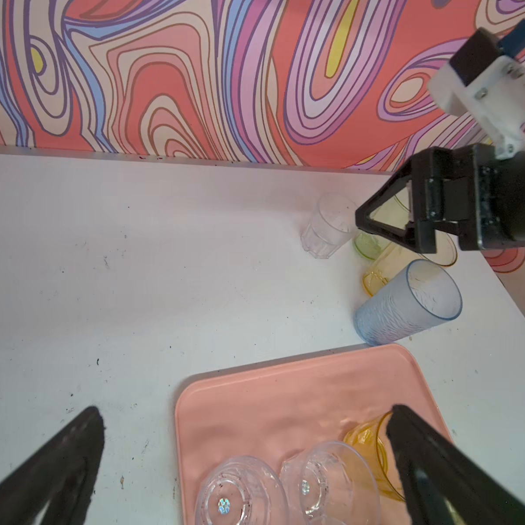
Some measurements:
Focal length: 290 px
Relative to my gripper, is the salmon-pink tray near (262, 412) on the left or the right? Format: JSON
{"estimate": "right"}
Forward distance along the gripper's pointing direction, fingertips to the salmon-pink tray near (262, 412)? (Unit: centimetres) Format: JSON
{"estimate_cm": 19.2}
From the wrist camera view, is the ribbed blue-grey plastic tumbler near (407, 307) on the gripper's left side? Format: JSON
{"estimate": false}
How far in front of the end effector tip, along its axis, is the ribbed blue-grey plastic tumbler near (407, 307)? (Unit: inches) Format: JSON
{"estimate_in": 9.9}
